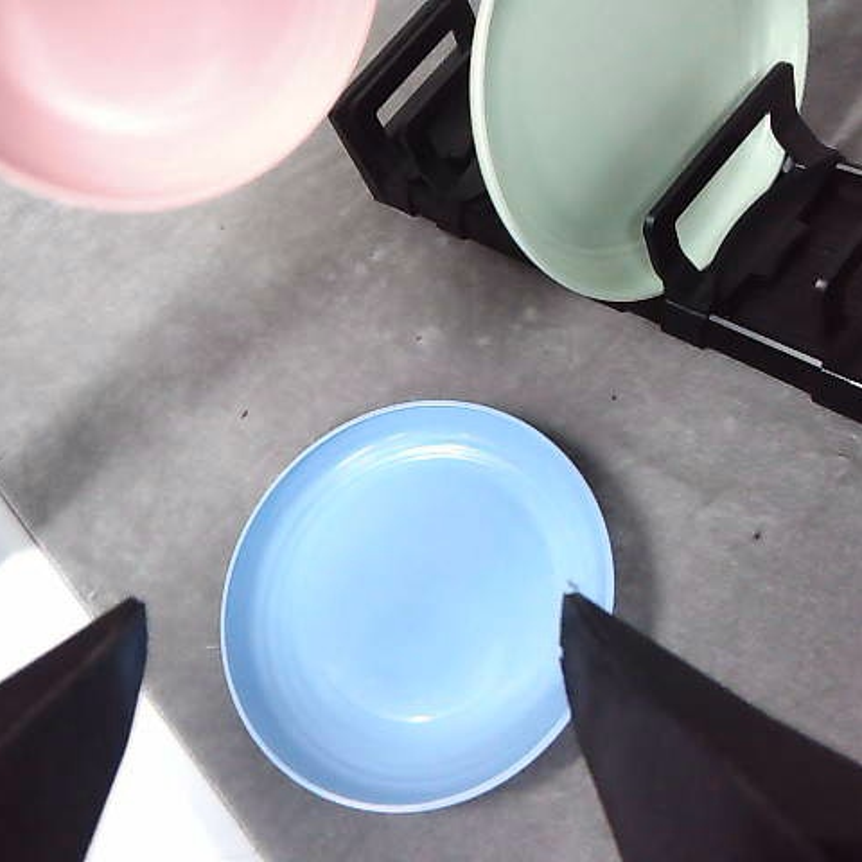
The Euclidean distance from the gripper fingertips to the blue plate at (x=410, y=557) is 288 millimetres.
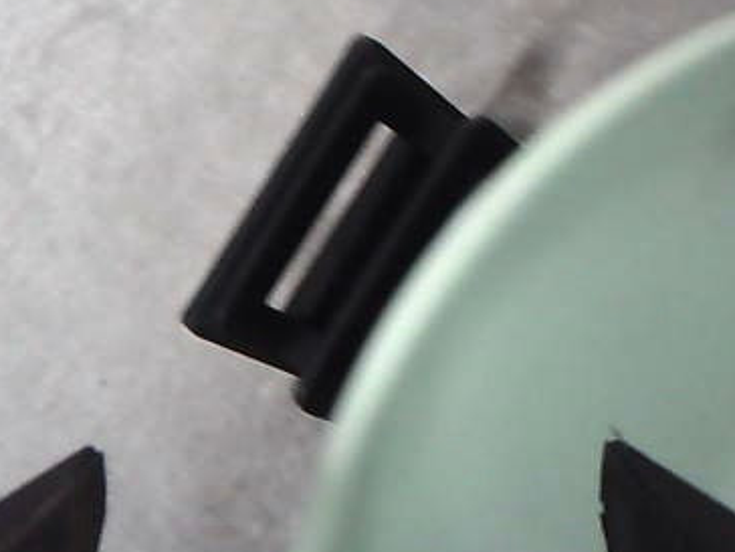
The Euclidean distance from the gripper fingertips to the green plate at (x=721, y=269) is 79 millimetres.
